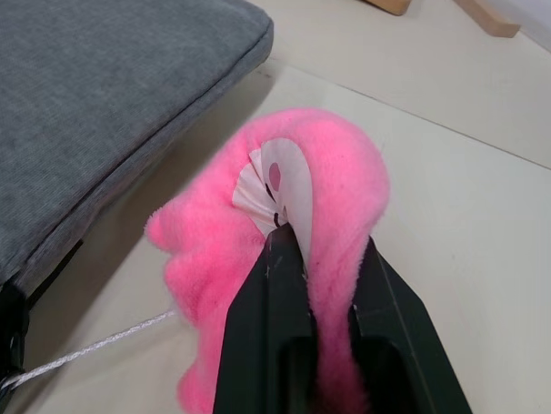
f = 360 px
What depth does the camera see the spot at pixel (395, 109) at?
257 mm

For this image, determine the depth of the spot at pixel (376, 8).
349 mm

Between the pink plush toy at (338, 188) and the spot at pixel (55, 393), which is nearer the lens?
the pink plush toy at (338, 188)

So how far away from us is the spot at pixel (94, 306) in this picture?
135 mm

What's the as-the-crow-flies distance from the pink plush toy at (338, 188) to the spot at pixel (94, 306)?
113 mm

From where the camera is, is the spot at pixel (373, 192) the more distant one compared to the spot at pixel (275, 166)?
no

